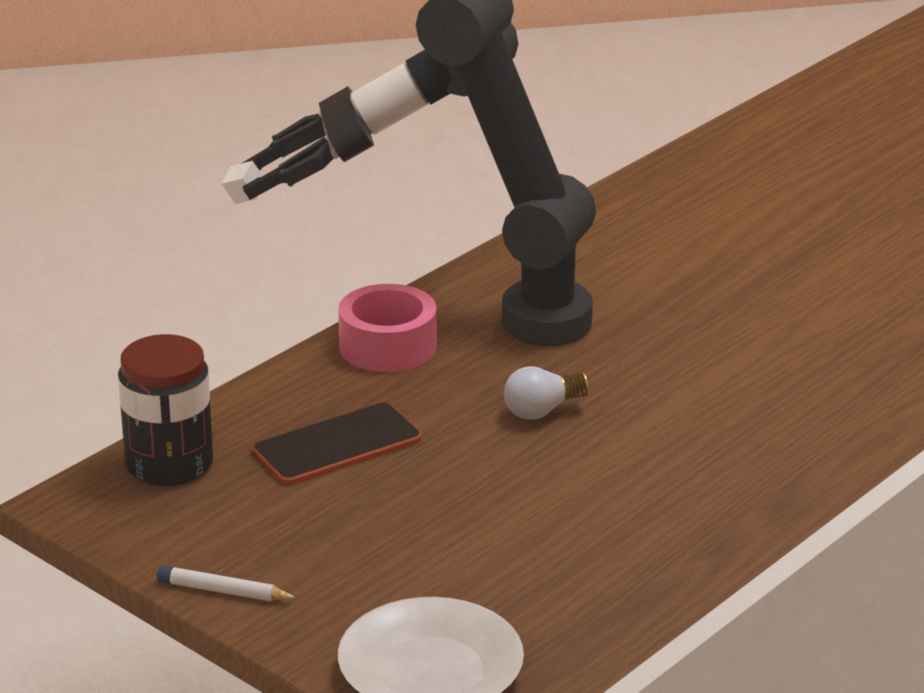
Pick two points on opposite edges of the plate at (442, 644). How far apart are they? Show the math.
Actual size ≈ 15.9 cm
Endpoints: (339, 644), (521, 644)
Size in the image = 521 - 339 = 182 px
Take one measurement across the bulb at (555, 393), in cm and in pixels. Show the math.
Actual size ≈ 8.9 cm
Endpoints: (503, 393), (587, 393)
Size in the image = 587 - 503 = 84 px
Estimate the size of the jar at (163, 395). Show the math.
Actual size ≈ 14.7 cm
Endpoints: (160, 334), (169, 485)
Size in the image = √((169 - 160)² + (485 - 334)²) = 151 px
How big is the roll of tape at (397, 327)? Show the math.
Actual size ≈ 10.2 cm
Endpoints: (339, 327), (436, 327)
Size in the image = 436 - 339 = 97 px
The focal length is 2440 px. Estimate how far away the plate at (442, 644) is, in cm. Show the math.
Depth = focal length · actual size / size in the image = 2440 · 15.9 / 182 = 213.2 cm
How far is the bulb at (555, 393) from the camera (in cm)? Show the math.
Depth = focal length · actual size / size in the image = 2440 · 8.9 / 84 = 258.5 cm
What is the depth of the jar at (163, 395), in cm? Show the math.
Depth = focal length · actual size / size in the image = 2440 · 14.7 / 151 = 237.5 cm
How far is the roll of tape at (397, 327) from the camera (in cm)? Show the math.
Depth = focal length · actual size / size in the image = 2440 · 10.2 / 97 = 256.6 cm
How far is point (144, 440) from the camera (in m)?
2.36
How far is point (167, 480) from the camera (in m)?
2.38
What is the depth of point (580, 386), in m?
2.49
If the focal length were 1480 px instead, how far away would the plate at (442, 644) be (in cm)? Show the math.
Depth = focal length · actual size / size in the image = 1480 · 15.9 / 182 = 129.3 cm
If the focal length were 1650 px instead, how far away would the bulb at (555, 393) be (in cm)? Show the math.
Depth = focal length · actual size / size in the image = 1650 · 8.9 / 84 = 174.8 cm
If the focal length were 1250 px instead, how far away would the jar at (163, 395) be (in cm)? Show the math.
Depth = focal length · actual size / size in the image = 1250 · 14.7 / 151 = 121.7 cm
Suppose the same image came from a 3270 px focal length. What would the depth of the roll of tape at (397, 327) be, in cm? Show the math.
Depth = focal length · actual size / size in the image = 3270 · 10.2 / 97 = 343.9 cm
